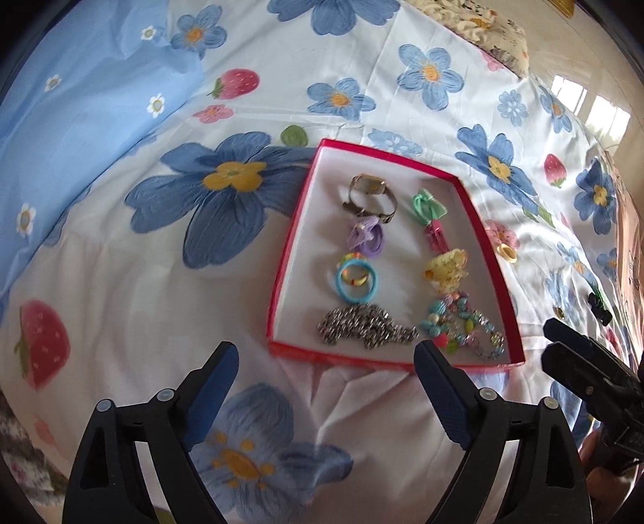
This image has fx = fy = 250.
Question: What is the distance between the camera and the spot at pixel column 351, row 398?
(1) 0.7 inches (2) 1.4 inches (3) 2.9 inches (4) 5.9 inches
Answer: 4

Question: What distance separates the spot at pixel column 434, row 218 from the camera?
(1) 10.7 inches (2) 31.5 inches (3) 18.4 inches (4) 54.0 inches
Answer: 1

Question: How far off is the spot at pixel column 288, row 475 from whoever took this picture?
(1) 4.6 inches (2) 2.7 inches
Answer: 1

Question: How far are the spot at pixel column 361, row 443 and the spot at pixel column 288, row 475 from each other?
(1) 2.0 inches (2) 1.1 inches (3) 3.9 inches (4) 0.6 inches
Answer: 1

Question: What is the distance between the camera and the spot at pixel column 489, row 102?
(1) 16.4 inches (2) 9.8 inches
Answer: 1

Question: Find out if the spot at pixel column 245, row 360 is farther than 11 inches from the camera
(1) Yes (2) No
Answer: 2

